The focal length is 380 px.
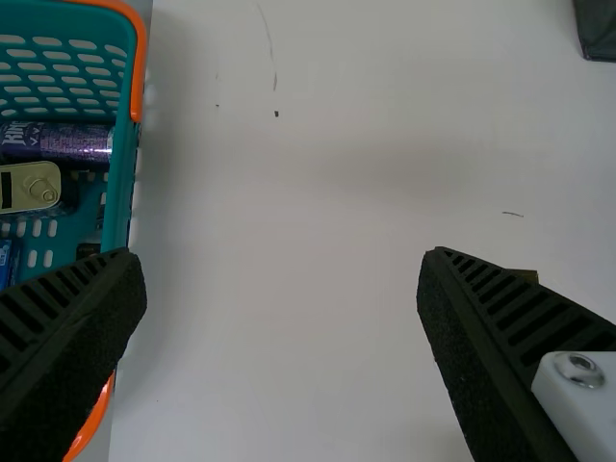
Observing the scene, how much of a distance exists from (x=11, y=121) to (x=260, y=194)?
0.322 meters

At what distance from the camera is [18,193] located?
1.365 feet

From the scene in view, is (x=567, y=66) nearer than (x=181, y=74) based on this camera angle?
No

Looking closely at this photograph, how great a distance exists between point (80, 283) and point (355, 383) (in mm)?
282

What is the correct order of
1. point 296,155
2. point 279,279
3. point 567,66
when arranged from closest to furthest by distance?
point 279,279 → point 296,155 → point 567,66

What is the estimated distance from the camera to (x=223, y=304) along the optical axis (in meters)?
0.327

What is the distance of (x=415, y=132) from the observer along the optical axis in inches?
15.28

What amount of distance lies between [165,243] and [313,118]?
0.612 feet

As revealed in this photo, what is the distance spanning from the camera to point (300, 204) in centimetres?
35.6

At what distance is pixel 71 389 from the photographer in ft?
0.246

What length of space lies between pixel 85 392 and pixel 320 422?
0.896ft

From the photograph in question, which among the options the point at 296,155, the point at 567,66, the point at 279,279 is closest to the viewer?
the point at 279,279

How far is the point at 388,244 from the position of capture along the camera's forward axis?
0.357m

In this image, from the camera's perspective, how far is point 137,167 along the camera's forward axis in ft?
1.129

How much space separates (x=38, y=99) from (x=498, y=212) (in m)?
0.537

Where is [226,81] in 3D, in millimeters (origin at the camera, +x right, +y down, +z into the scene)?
(-82, -145, 377)

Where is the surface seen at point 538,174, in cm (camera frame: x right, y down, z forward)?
(24.4, -5.3, 39.4)

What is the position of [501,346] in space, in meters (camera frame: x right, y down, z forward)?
(0.039, 0.024, 0.074)

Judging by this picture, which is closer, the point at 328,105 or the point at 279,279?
the point at 279,279

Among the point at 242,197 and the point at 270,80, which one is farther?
the point at 270,80

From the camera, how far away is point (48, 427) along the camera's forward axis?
69mm

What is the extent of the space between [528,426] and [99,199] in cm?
51.4

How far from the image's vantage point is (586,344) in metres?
0.070
